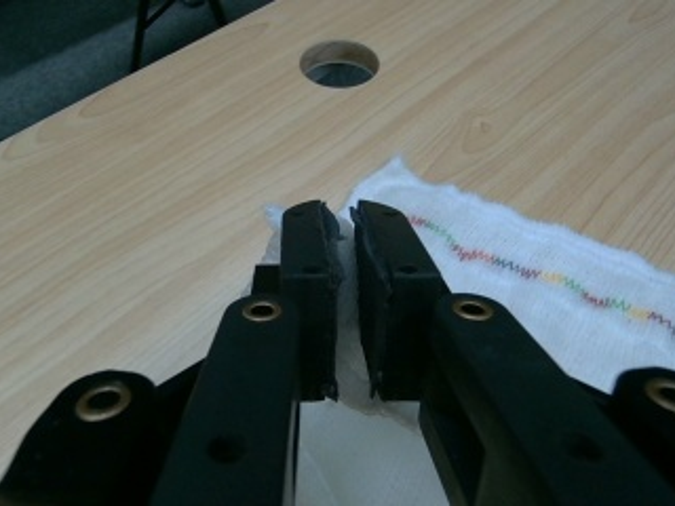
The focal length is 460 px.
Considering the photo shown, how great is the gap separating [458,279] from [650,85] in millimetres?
195

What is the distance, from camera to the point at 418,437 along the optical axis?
0.167 meters

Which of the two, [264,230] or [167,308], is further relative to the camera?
[264,230]

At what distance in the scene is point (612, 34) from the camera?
0.316 metres

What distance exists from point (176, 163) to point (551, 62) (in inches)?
9.44

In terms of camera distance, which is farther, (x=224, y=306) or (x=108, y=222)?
(x=108, y=222)

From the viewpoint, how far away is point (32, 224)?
213mm

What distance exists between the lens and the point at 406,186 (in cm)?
22.7

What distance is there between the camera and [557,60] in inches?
11.73

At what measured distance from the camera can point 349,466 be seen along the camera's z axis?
6.35 inches

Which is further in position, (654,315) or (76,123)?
(76,123)

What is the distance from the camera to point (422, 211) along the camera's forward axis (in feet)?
0.716

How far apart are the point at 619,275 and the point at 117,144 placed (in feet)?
0.846

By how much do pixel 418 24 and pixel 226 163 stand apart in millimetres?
176

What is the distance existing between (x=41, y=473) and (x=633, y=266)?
23.3 cm

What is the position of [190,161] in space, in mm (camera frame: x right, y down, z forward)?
(-78, -49, 239)

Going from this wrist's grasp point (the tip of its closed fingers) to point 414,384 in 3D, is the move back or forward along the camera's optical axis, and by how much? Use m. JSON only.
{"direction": "back", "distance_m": 0.023}

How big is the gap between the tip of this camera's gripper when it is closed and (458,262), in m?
0.108

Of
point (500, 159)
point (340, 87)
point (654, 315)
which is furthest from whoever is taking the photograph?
point (340, 87)

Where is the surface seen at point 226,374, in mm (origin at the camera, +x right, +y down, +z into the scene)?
(-15, 17, 62)

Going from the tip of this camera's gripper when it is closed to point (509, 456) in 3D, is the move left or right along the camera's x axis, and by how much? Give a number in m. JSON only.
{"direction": "right", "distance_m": 0.017}

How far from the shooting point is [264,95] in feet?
0.887

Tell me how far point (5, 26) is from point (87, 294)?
1.723m

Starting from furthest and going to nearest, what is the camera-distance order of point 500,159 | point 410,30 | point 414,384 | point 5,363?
point 410,30 > point 500,159 > point 5,363 > point 414,384

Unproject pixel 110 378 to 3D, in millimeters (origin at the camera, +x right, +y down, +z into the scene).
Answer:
(-32, 18, 62)

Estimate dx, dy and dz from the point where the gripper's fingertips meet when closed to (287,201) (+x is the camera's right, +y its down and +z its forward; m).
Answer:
(-0.027, -0.028, 0.114)

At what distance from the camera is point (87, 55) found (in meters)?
1.336
